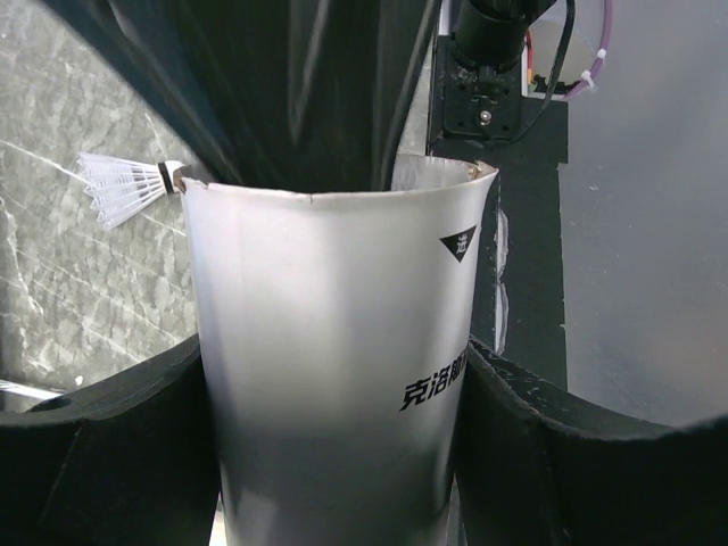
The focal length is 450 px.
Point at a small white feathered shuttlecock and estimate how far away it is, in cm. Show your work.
Pixel: (122, 187)
Edges: (127, 219), (132, 160)
Size in the image = sqrt((132 - 127)^2 + (219 - 160)^2) = 59 px
Actual size: about 5.0 cm
Depth = focal length * actual size / size in the image = 450 * 5.0 / 59 = 38.1 cm
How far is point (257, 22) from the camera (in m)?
0.066
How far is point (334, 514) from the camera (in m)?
0.089
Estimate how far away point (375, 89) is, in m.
0.080
